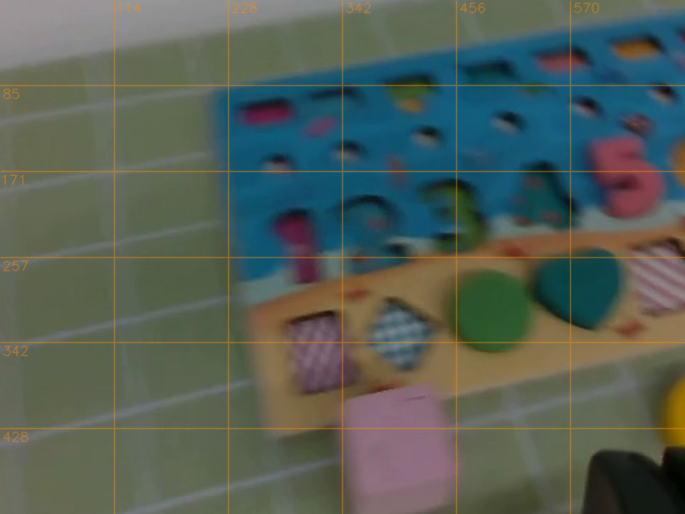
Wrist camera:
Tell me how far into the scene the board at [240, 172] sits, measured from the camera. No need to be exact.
0.42 m.
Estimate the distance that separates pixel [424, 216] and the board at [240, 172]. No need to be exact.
0.09 m.
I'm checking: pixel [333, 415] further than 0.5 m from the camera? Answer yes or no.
No.
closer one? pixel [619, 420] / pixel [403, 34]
Pixel [619, 420].
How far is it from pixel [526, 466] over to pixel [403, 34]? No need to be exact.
0.26 m.
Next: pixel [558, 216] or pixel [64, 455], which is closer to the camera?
Pixel [64, 455].
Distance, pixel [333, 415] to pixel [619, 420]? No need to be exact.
0.12 m.
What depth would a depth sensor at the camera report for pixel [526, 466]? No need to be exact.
0.34 m.
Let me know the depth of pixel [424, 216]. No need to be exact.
0.41 m.
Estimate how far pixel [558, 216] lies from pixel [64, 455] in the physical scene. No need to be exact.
0.24 m.
